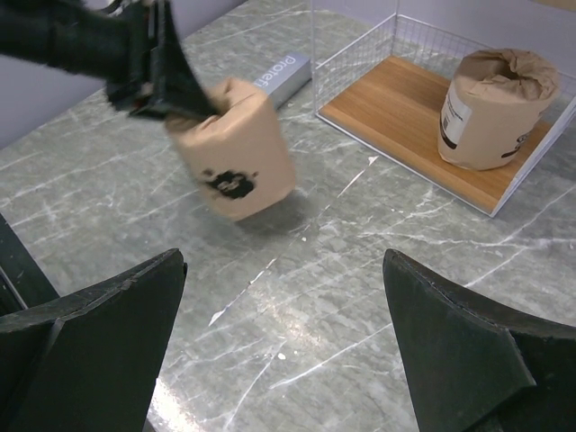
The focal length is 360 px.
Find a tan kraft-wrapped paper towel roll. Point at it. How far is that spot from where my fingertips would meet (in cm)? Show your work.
Where the fingertips would meet: pixel (282, 258), depth ≈ 14.9 cm
Tan kraft-wrapped paper towel roll: pixel (500, 92), depth ≈ 37.5 cm
Ahead = object depth - fingertip depth = 37.5 - 14.9 = 22.6 cm
Right of the fingertips ≈ 22.6 cm
Down from the fingertips ≈ -14.9 cm
Distance = √(ahead² + right² + down²) = √(22.6² + 22.6² + (-14.9)²) = 35.3 cm
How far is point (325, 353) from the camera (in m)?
0.370
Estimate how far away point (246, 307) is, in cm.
40.5
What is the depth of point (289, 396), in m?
0.350
